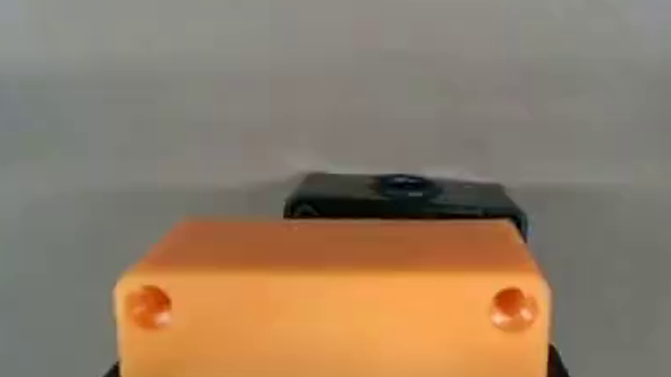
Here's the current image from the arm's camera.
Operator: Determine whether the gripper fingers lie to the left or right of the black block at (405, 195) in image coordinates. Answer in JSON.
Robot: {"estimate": "left"}
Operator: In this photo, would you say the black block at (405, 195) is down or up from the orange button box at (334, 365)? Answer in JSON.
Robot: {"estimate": "up"}
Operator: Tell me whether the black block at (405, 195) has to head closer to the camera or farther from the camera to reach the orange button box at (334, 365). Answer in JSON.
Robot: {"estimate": "closer"}
